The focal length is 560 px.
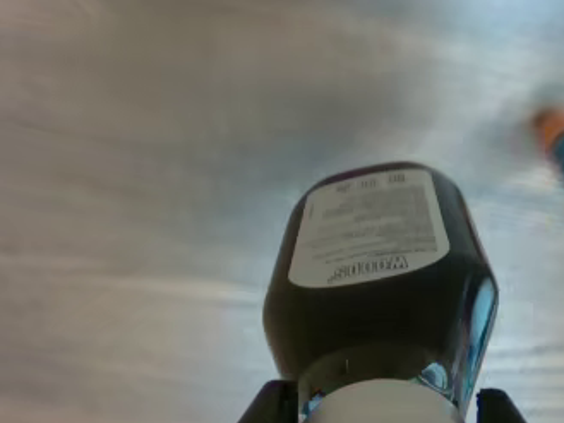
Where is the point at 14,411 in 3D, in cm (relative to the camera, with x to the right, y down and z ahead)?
(-17.7, 13.6, 41.1)

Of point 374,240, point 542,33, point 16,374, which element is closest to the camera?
point 374,240

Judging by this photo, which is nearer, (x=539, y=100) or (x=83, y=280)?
(x=539, y=100)

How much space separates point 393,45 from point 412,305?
18.3 cm

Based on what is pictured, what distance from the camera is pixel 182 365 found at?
368 mm

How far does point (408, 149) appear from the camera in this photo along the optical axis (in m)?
0.279

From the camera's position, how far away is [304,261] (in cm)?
12.7

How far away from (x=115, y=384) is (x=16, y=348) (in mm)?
65

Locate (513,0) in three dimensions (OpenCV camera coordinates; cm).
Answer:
(10.5, -9.6, 23.9)

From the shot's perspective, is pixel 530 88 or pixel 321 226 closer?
pixel 321 226

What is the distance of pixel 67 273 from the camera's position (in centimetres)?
35.1

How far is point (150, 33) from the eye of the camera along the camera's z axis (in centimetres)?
28.1

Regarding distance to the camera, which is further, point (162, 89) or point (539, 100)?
point (162, 89)

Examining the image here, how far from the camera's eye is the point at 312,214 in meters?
0.147

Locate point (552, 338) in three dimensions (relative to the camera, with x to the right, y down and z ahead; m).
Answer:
(0.162, 0.076, 0.310)

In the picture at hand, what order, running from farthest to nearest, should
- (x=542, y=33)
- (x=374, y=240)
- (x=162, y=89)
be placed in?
(x=162, y=89) > (x=542, y=33) > (x=374, y=240)

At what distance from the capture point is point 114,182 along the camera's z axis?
1.048 ft

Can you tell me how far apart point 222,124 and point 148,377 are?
0.596 feet

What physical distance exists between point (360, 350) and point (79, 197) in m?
0.260

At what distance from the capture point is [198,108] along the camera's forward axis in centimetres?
29.2

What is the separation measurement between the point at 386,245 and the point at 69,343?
306mm

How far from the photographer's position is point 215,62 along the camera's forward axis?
280 mm

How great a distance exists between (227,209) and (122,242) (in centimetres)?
6.6
